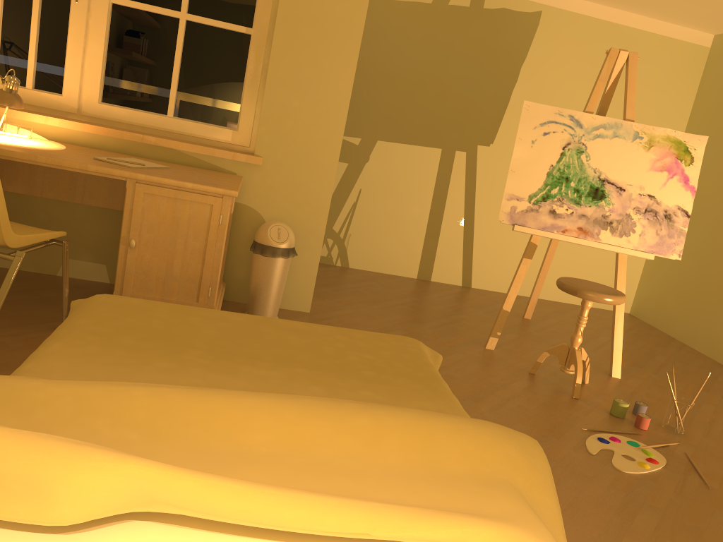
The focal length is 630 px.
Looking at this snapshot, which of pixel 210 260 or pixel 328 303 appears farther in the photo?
pixel 328 303

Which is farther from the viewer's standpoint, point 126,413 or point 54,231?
point 54,231

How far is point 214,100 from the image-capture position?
3463 mm

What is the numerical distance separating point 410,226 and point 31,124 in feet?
9.32

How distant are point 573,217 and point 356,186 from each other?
1.88 meters

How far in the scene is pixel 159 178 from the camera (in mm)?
2694

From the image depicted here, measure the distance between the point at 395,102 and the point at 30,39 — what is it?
8.34 feet

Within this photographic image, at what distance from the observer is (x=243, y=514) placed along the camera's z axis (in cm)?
101

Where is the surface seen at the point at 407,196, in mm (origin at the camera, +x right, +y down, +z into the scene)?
(372, -599, 5033)

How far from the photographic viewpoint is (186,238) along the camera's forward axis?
280 centimetres

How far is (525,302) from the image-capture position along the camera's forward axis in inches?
203

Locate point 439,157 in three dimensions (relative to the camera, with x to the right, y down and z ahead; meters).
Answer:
(0.62, -0.91, 4.99)

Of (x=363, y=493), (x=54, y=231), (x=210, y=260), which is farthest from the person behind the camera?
(x=210, y=260)

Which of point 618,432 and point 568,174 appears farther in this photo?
point 568,174

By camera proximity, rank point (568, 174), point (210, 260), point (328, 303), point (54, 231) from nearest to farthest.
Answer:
point (54, 231) < point (210, 260) < point (568, 174) < point (328, 303)

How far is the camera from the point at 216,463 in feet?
3.88

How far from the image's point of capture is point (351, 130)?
15.9 feet

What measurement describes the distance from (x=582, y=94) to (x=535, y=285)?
1714 millimetres

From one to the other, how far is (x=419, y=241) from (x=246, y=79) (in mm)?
2182

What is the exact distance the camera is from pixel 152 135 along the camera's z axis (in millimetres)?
3375

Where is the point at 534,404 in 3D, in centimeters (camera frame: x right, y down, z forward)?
(82, 63, 297)

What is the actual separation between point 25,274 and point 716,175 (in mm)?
4813

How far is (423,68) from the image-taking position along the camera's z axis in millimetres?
4807
